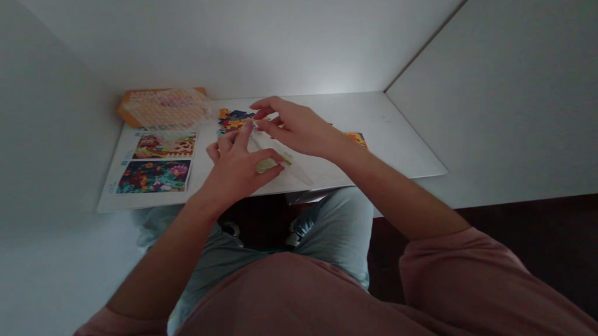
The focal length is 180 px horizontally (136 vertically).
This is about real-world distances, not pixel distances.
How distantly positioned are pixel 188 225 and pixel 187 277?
0.111 m

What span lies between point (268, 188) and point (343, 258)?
306 mm

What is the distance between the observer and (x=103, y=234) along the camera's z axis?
321 millimetres

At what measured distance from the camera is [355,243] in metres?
0.513

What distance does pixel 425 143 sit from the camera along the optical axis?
0.605 m

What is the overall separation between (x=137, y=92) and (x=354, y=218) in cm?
78.7

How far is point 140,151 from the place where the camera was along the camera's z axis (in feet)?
1.412

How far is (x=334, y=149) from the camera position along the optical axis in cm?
23.7

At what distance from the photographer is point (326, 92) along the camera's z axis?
616mm

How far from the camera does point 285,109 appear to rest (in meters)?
0.236

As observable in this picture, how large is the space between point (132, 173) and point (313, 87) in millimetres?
628

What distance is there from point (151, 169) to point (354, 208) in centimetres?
56.5

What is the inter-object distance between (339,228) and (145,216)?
542 millimetres

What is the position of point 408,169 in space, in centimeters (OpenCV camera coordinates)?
(31.1, 0.5, 57.4)

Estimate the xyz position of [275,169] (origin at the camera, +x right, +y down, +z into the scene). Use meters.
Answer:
(-0.041, 0.002, 0.301)

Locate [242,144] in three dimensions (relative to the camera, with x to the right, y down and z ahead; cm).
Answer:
(-9.0, -5.0, 27.2)

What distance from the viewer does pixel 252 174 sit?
9.97 inches

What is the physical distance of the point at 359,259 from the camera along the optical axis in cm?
51.1
